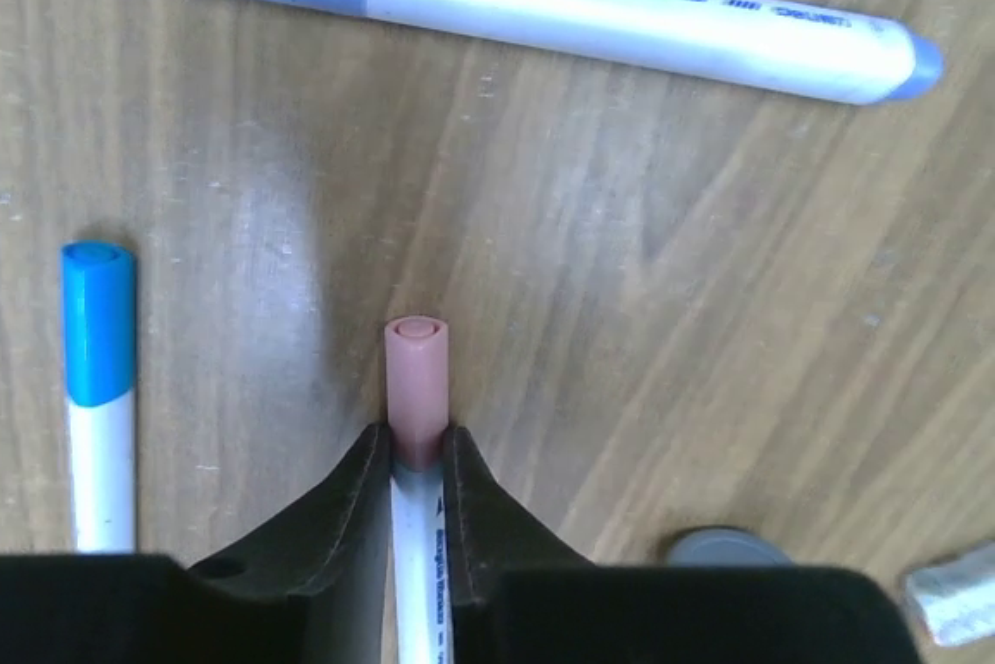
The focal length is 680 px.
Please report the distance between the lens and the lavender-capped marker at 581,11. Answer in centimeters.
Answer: 10.2 cm or so.
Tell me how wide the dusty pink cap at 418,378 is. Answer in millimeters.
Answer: 13 mm
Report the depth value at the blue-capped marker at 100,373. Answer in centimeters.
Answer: Around 13.1 cm.
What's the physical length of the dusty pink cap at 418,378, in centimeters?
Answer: That's around 3.2 cm.
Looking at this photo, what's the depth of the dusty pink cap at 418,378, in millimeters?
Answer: About 133 mm.
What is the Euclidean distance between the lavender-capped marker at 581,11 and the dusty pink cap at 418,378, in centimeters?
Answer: It's about 7.0 cm.
